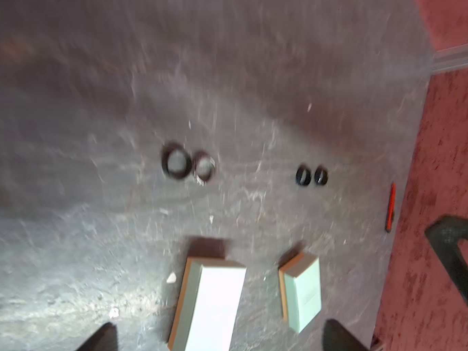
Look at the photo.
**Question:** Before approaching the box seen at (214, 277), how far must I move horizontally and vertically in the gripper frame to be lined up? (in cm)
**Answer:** 0.4 left and 4.7 down

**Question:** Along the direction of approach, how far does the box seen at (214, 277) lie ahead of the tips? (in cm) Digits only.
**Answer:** 7.9

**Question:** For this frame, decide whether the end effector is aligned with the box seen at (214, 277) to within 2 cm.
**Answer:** Nope

